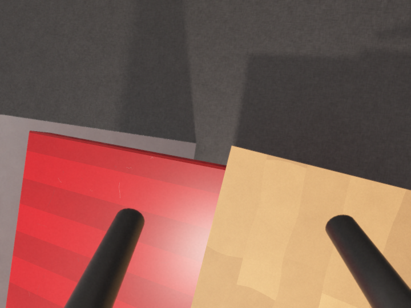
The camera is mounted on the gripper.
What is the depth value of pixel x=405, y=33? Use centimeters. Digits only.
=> 90.9
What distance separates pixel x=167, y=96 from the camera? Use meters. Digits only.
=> 1.212
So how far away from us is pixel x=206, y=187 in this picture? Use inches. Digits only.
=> 8.2
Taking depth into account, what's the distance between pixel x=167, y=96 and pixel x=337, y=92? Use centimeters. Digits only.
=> 71.7
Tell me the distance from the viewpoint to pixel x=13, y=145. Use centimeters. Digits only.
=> 41.6
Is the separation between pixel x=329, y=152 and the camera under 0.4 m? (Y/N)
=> N
